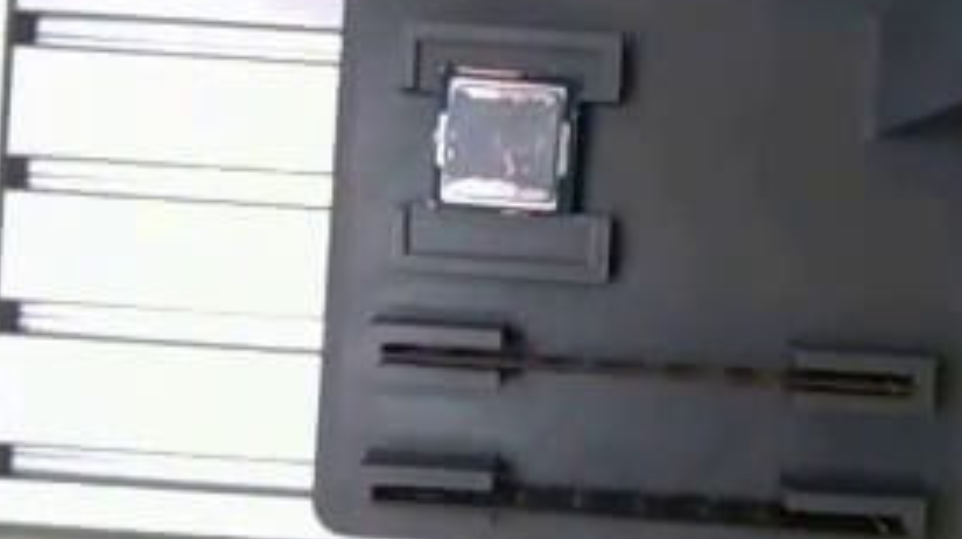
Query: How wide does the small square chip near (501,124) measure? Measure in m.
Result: Something like 0.035 m.
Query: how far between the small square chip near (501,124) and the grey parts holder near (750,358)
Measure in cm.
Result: It comes to 9.0 cm.
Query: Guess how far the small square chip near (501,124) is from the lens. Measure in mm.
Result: It's 356 mm away.
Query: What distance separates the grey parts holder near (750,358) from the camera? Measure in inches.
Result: Roughly 14.5 in from the viewpoint.
